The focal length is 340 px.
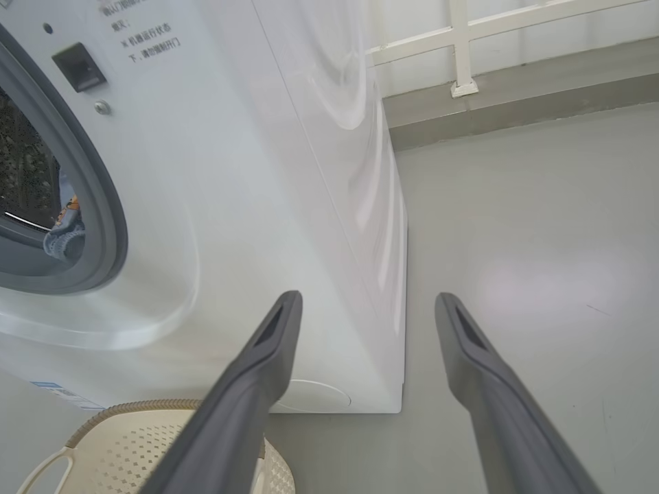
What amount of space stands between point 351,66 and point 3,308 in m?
0.497

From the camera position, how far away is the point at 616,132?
2.233ft

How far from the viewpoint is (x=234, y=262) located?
9.97 inches

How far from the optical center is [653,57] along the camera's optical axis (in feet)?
2.329

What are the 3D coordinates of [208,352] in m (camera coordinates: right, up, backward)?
(-0.127, -0.112, -0.364)

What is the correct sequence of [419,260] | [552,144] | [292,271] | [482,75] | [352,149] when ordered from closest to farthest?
[292,271] < [352,149] < [419,260] < [552,144] < [482,75]

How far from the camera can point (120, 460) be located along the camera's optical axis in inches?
17.94

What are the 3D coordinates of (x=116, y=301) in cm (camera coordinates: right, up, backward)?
(-21.9, -5.7, -35.9)

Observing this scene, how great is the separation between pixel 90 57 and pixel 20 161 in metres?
0.402

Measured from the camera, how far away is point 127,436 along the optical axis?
451mm

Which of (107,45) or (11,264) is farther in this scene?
(11,264)

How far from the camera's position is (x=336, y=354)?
32.9 centimetres

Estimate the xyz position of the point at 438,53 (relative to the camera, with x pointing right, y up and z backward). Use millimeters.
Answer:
(305, 540, -891)

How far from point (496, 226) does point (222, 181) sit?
0.567 m

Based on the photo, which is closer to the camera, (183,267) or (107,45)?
(107,45)

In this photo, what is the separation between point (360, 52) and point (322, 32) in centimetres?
15.1

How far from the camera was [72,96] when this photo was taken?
203mm

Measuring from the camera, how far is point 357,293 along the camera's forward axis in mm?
299

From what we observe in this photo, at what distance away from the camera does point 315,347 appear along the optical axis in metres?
0.324

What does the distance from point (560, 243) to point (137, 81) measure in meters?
0.620

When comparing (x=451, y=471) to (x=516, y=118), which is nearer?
(x=451, y=471)

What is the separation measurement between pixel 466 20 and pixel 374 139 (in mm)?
566

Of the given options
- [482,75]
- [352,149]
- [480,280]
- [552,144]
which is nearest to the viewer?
[352,149]
